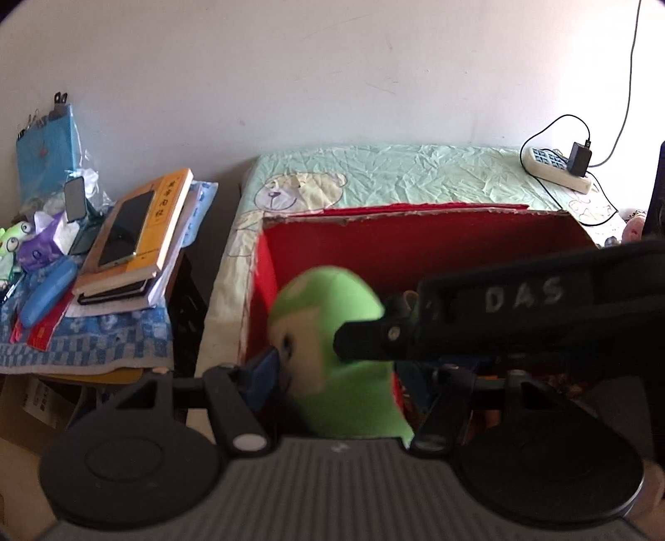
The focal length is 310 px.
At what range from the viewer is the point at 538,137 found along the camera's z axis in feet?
1.963

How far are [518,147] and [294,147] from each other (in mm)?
533

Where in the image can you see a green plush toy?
[329, 332]

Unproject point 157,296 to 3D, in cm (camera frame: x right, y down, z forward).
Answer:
(-23.1, 2.4, 33.6)

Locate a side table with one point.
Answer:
(83, 346)

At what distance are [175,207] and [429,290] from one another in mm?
453

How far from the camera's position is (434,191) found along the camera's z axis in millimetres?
488

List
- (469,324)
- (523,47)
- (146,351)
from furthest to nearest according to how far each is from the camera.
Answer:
(523,47)
(146,351)
(469,324)

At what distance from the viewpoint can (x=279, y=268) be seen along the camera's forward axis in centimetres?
26.0

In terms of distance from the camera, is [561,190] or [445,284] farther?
[561,190]

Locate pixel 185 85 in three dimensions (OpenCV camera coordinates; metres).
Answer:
(-0.305, -0.372, 0.461)

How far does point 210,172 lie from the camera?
2.007 ft

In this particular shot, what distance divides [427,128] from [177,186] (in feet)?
1.663

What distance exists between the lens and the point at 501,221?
0.796ft

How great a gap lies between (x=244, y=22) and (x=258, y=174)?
0.991 ft

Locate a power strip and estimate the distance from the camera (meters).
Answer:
(553,167), 0.511 meters

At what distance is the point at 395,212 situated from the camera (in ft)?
0.762

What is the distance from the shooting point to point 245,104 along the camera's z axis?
51.6 cm

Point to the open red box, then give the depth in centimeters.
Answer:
[416, 241], 25.2 centimeters

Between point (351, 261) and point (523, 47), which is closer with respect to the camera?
point (351, 261)

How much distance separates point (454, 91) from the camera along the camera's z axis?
0.527 metres
